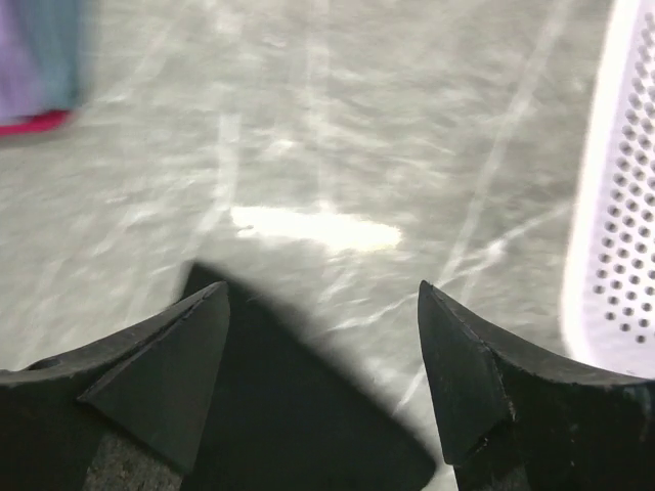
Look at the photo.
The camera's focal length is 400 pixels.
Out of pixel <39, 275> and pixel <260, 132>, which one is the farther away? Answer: pixel <39, 275>
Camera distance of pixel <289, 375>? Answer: 37.5cm
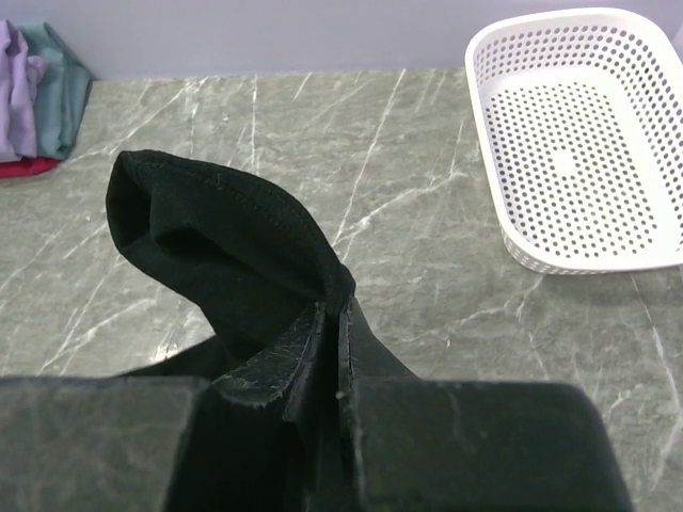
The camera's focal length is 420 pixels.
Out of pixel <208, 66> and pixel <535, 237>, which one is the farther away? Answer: pixel <208, 66>
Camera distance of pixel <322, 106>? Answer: 64.0cm
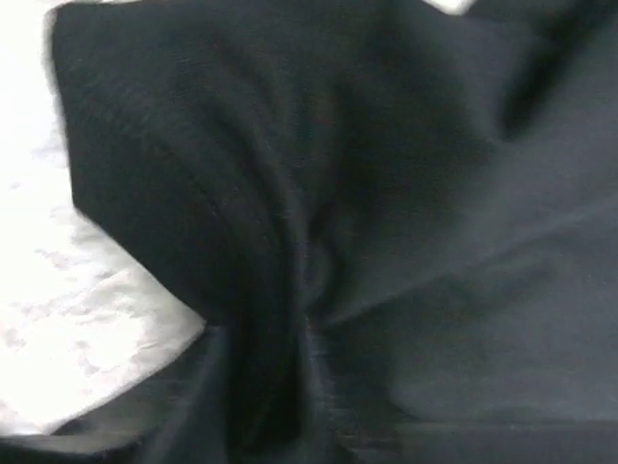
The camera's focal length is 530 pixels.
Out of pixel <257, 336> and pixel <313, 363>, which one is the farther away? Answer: pixel <257, 336>
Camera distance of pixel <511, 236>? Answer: 16.7cm
